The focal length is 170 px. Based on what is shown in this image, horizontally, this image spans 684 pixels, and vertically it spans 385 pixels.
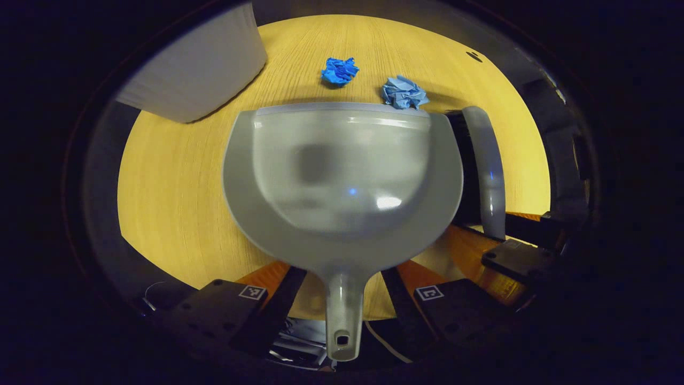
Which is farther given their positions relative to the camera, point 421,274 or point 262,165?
point 262,165

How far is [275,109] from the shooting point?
0.491 feet

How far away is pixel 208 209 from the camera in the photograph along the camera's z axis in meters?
0.168

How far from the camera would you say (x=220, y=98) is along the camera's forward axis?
0.462 ft

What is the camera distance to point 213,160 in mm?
168

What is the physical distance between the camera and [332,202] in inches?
6.13

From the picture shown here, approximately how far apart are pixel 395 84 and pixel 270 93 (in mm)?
151

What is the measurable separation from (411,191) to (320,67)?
214 millimetres

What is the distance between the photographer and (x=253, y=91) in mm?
167

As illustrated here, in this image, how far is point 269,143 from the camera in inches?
6.02

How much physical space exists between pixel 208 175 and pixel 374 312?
0.969 ft

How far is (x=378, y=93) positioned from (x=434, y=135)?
0.287ft

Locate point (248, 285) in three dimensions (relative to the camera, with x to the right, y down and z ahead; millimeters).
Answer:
(-58, 63, 80)

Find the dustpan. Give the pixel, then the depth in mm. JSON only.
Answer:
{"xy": [342, 176], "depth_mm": 156}

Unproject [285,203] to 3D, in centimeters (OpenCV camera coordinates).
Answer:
(-5.3, 0.9, 15.5)

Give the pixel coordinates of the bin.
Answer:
(197, 64)

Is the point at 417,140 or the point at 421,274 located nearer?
the point at 421,274

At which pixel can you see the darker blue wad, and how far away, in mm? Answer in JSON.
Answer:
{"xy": [339, 70], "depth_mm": 149}

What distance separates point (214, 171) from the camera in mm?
169

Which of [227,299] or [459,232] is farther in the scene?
[459,232]

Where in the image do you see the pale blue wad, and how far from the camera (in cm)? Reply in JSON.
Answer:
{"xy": [404, 92], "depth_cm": 14.3}
